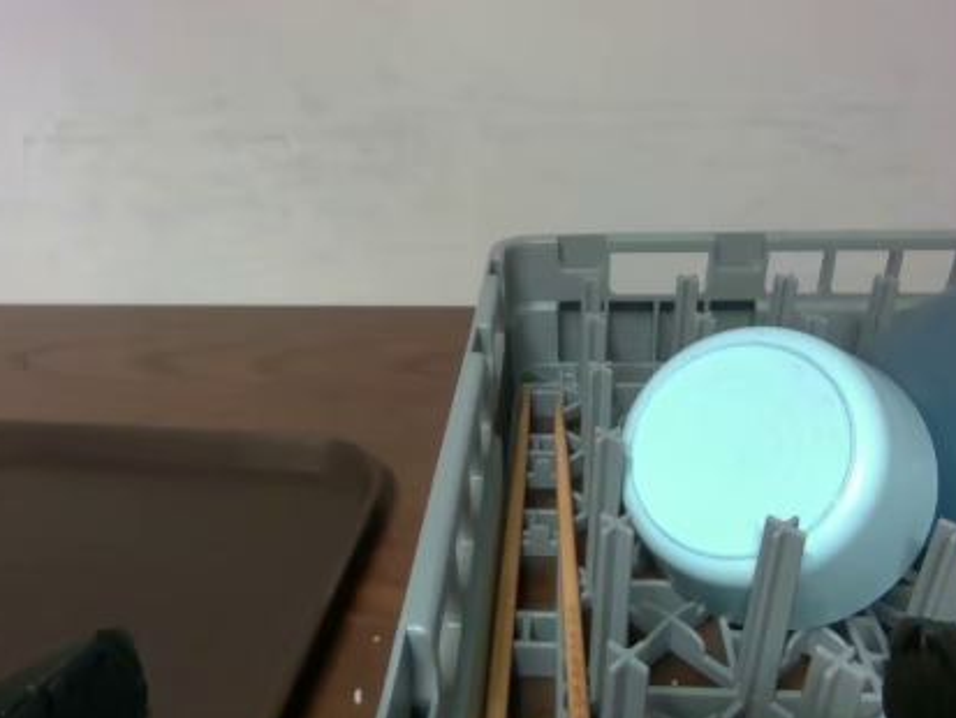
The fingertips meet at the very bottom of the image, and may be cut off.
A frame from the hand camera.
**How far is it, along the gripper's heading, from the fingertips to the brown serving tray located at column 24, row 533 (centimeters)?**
25.2 centimeters from the fingertips.

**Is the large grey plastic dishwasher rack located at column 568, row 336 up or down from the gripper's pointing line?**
Shift down.

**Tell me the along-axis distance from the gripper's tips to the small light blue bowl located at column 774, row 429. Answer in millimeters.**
Looks like 168 millimeters.

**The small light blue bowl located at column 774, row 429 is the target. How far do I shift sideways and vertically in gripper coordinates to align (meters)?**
Shift 0.096 meters right and 0.044 meters down.

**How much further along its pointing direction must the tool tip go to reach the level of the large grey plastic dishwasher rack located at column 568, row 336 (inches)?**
That'd be 15.3 inches.

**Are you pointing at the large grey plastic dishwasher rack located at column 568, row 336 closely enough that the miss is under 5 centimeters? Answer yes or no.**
No.

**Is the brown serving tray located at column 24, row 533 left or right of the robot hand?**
Left, that's it.

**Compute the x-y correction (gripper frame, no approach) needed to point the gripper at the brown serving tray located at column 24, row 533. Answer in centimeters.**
Move 24.7 centimeters left and 14.6 centimeters down.

